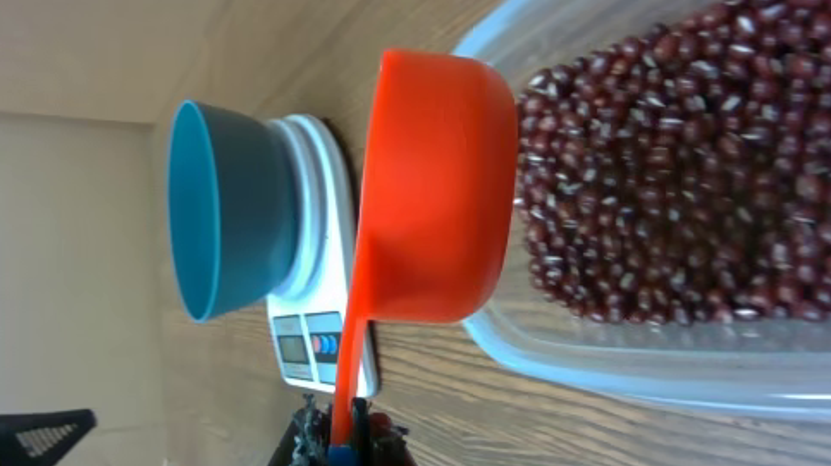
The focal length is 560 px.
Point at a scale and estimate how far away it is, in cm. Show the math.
Location: (307, 300)
Endpoints: (310, 387), (312, 117)
Apparent span = sqrt((312 - 310)^2 + (387 - 117)^2) = 270 px
Physical span ≈ 21.6 cm
Depth = focal length * physical span / apparent span = 560 * 21.6 / 270 = 44.8 cm
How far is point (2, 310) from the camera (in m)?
1.039
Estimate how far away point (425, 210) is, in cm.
10.9
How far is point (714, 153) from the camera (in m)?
0.164
